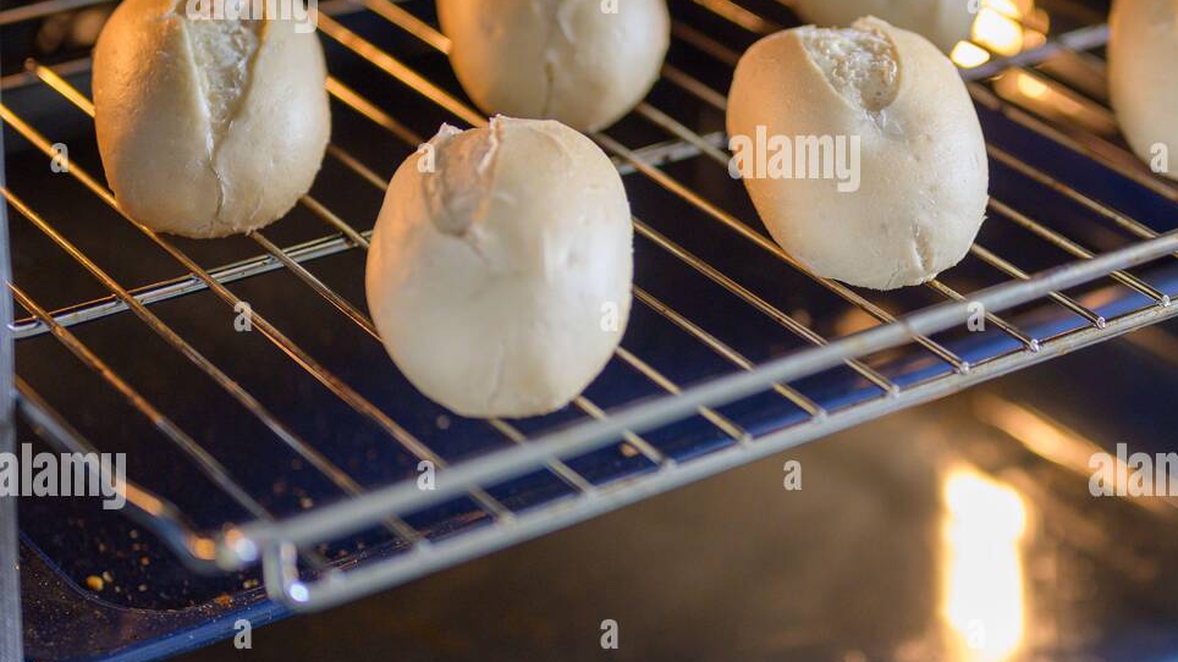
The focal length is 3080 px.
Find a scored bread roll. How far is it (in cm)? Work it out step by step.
Position in the image: (501, 265)
Edge pixels: (478, 414), (526, 119)
Apparent size = √((526 - 478)² + (414 - 119)²) = 299 px
Physical size ≈ 8.5 cm
Depth = focal length · physical size / apparent size = 3080 · 8.5 / 299 = 87.6 cm
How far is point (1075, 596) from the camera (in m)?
1.12
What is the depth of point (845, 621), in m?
1.10
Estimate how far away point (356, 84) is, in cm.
106.7
